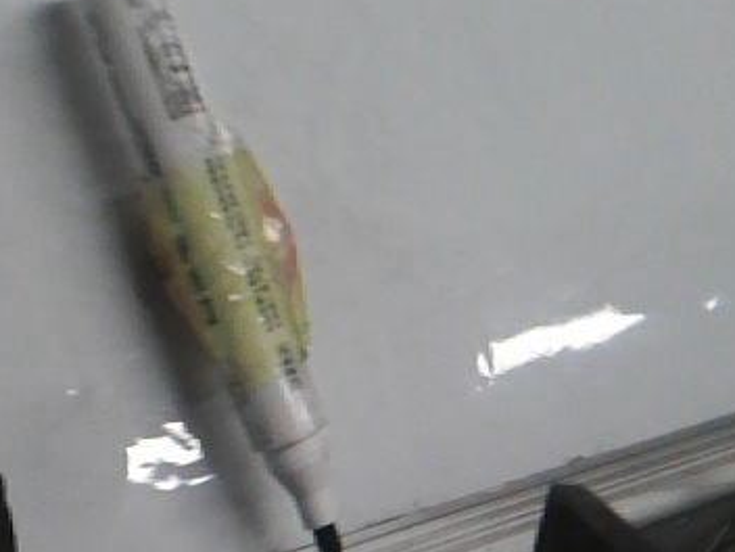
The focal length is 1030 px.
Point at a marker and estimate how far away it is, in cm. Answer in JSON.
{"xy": [222, 239], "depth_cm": 19.1}
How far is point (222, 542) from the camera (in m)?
0.204
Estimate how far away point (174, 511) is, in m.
0.201
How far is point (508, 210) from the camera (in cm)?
23.9
